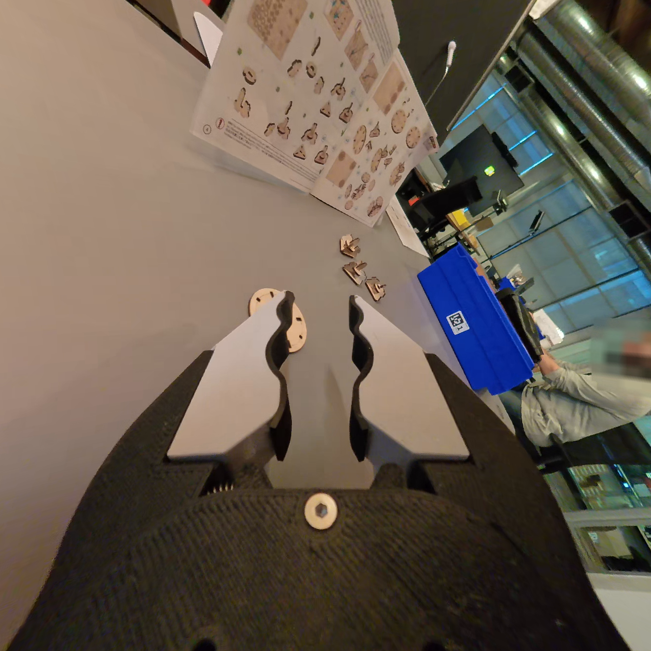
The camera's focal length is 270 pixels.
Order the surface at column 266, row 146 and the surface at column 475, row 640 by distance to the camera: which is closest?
surface at column 475, row 640
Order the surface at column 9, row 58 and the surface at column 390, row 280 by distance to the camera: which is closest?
surface at column 9, row 58
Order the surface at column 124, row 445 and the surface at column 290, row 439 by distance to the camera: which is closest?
surface at column 124, row 445
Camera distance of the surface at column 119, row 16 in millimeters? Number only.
225
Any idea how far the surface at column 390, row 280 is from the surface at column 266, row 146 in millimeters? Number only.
274
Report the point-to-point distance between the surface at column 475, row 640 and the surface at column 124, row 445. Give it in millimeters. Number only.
75
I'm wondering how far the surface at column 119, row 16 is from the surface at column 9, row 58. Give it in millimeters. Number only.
144
